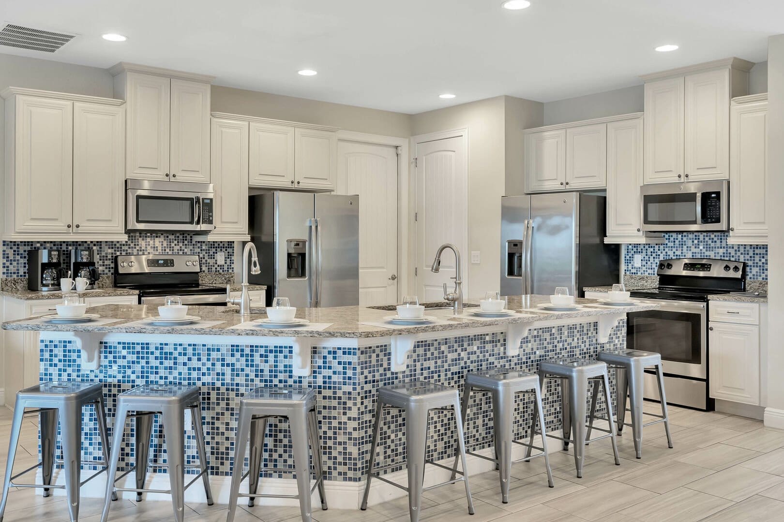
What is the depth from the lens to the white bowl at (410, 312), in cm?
302.3
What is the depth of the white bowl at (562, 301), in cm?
375.6
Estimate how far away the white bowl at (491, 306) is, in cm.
332.6
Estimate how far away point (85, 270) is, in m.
5.051
